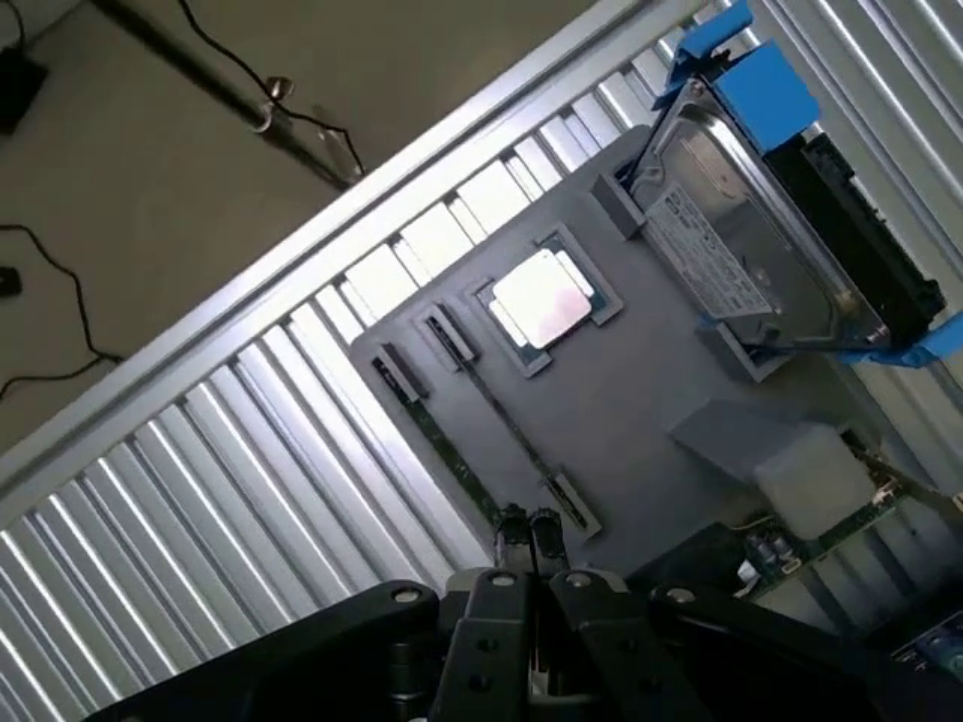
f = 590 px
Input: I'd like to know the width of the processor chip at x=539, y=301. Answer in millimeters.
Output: About 50 mm.
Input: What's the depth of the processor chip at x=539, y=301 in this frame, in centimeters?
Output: About 31.0 cm.
